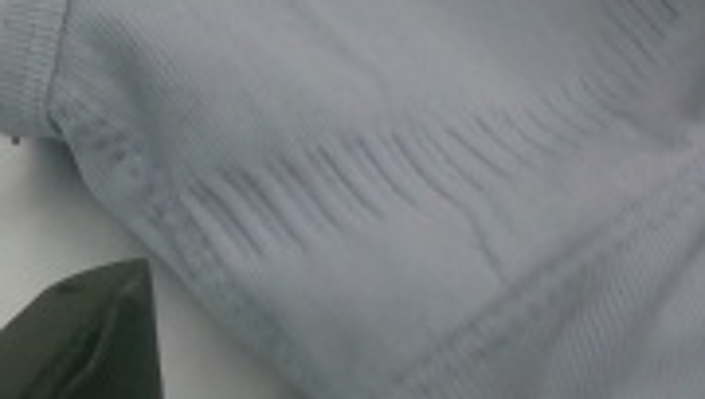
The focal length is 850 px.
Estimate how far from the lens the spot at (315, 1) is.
approx. 15.5 cm
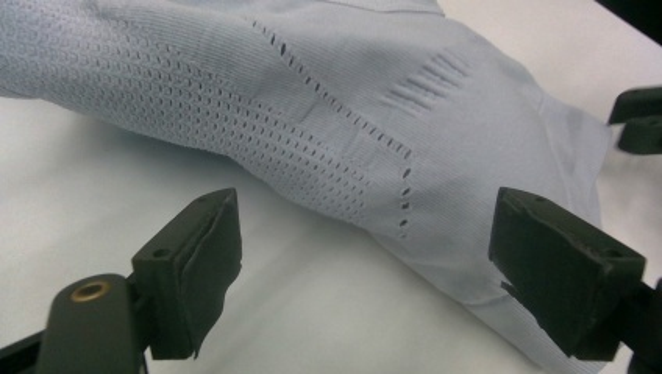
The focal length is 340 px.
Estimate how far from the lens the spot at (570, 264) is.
approx. 6.8 cm
